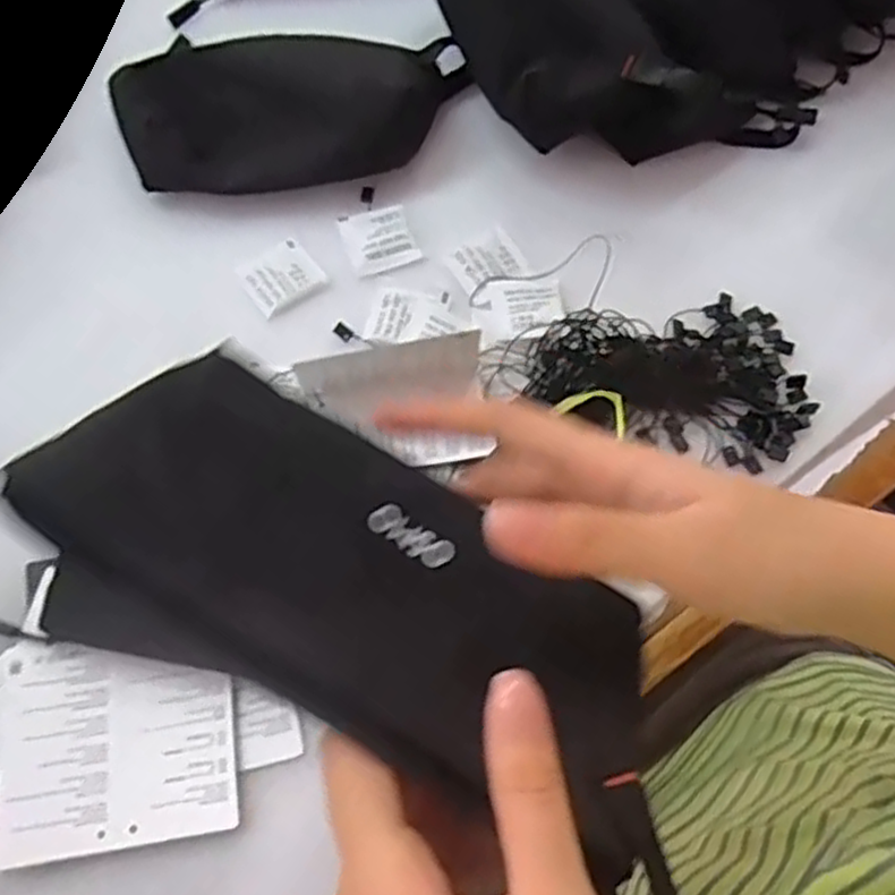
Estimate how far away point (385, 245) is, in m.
0.459
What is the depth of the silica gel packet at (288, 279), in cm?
45.1
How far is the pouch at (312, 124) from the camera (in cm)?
47.7
